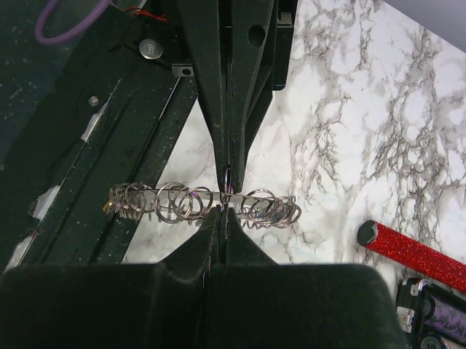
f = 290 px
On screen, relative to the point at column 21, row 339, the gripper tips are higher.
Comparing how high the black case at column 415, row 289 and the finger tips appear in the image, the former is lower.
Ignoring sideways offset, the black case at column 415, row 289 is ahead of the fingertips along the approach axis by 4.4 cm.
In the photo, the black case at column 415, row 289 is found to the right of the gripper.
